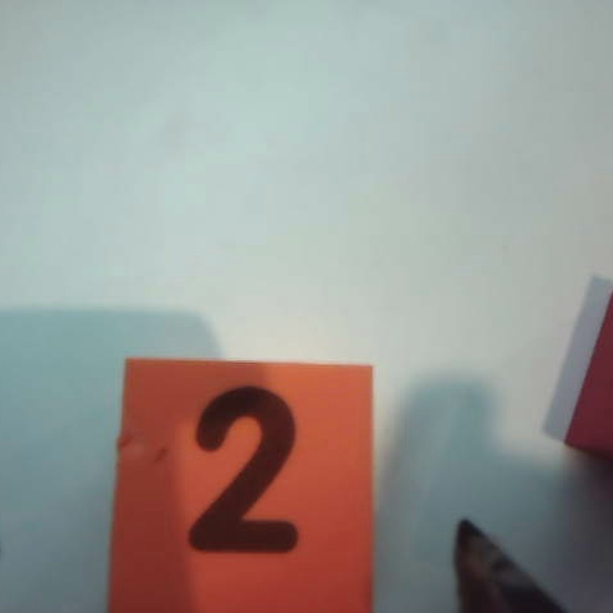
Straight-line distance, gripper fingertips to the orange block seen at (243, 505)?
about 1.7 cm

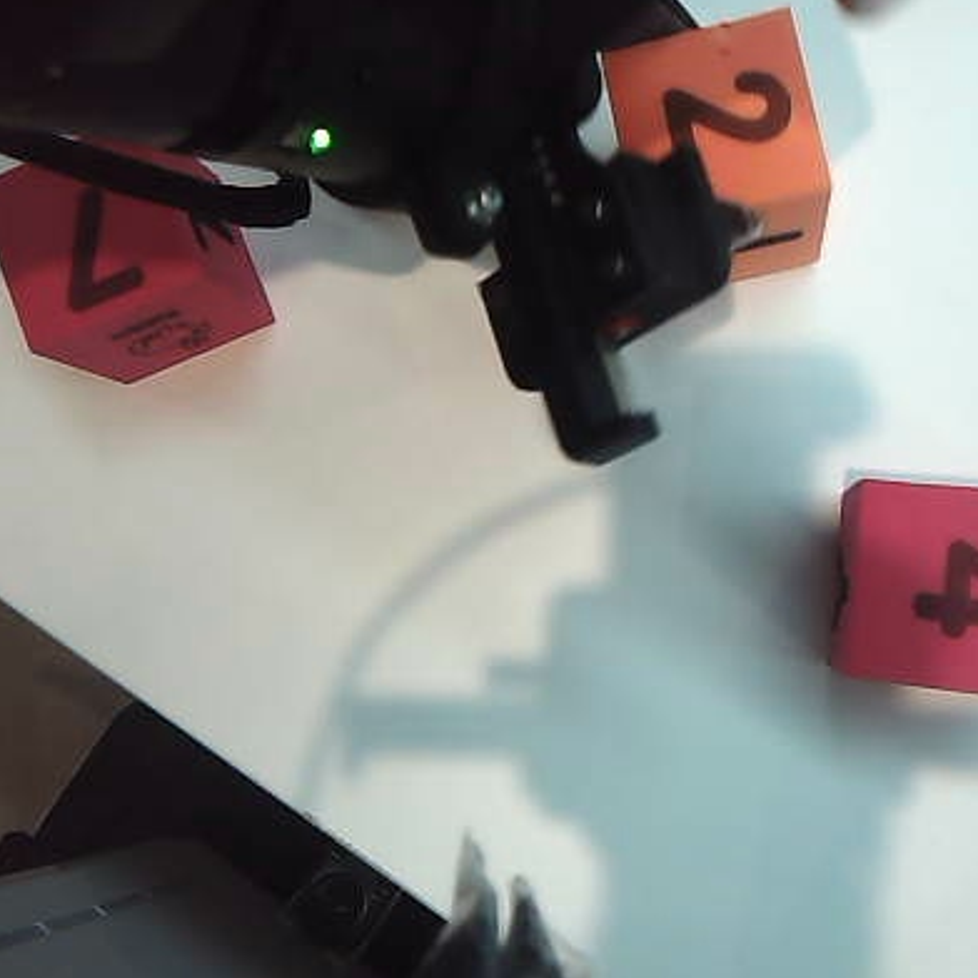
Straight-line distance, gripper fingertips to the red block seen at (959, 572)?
about 20.2 cm

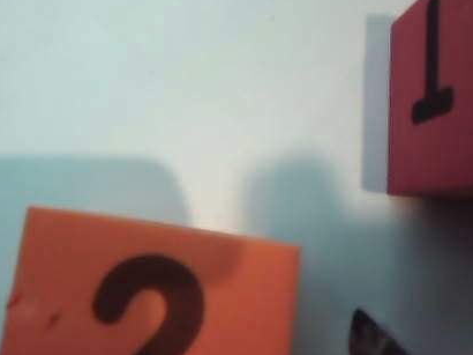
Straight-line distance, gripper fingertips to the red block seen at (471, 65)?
about 8.3 cm

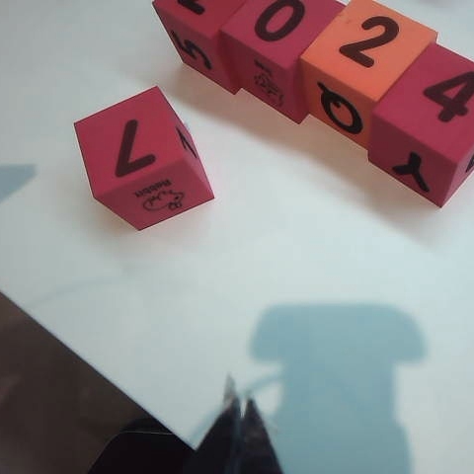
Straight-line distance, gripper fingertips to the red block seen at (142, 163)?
about 16.6 cm

